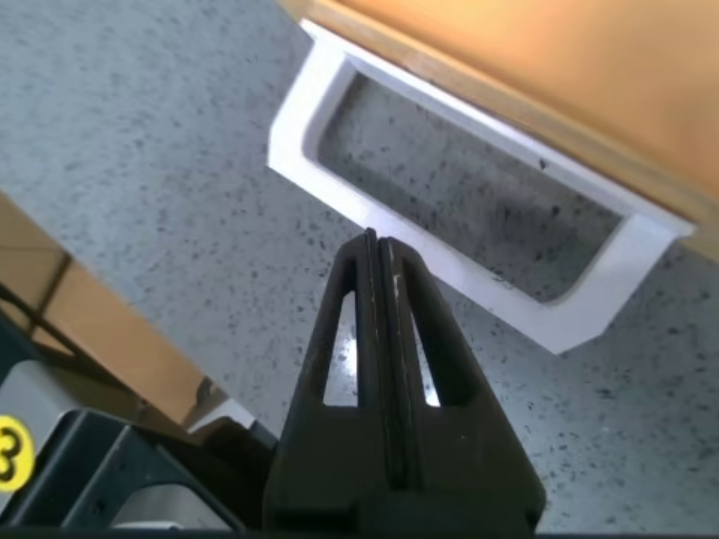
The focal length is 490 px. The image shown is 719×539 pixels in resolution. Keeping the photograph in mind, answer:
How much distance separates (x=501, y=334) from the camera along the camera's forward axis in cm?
20.6

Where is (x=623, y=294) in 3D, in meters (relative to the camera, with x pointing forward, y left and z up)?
(0.163, -0.087, -0.008)

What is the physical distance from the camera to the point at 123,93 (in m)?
0.264

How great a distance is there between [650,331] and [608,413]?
0.118ft

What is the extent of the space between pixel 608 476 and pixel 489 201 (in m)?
0.119

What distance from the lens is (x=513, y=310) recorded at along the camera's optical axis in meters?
0.173

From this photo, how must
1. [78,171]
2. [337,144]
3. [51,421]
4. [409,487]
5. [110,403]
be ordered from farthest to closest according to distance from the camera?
[110,403]
[51,421]
[78,171]
[337,144]
[409,487]

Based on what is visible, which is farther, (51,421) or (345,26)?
(51,421)

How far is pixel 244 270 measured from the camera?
0.788ft

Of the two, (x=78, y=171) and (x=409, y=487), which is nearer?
(x=409, y=487)

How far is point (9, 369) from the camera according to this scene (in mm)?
314

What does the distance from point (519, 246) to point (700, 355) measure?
0.076 m

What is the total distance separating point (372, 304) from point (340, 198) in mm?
103

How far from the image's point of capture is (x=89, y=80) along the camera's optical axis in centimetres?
27.1

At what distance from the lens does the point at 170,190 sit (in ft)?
0.833

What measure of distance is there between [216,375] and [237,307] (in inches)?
1.45

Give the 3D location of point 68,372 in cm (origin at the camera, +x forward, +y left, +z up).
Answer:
(32.1, 19.9, -7.0)

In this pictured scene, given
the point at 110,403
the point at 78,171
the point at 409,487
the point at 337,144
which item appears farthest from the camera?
the point at 110,403

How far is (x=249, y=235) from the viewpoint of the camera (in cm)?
24.0

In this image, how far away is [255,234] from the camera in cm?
23.9

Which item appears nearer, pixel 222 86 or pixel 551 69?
pixel 551 69

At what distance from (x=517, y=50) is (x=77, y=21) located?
0.247 meters

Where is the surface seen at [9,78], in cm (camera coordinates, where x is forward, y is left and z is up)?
(28.9, 21.6, 11.8)
